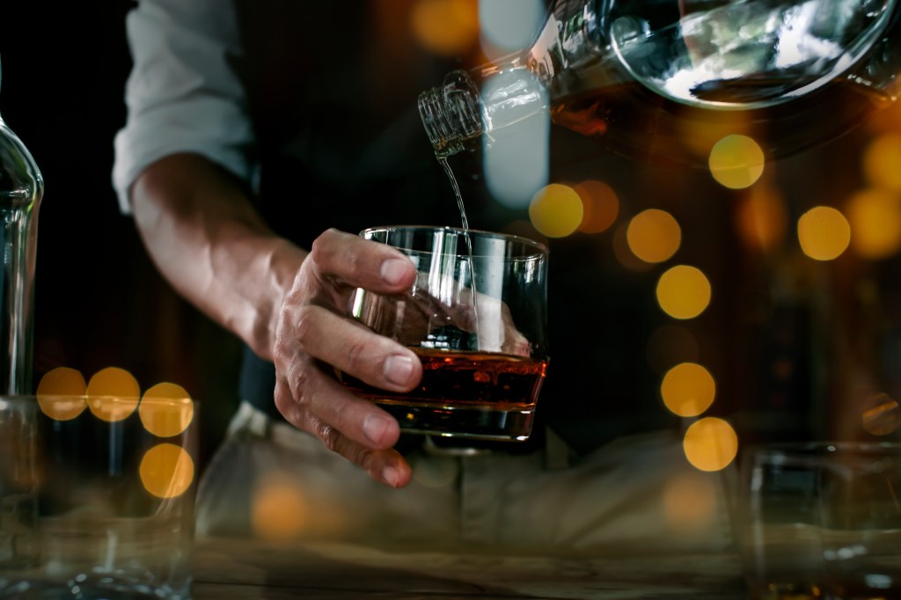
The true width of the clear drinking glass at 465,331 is 9.1 cm.
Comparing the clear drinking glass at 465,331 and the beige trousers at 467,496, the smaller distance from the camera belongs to the clear drinking glass.
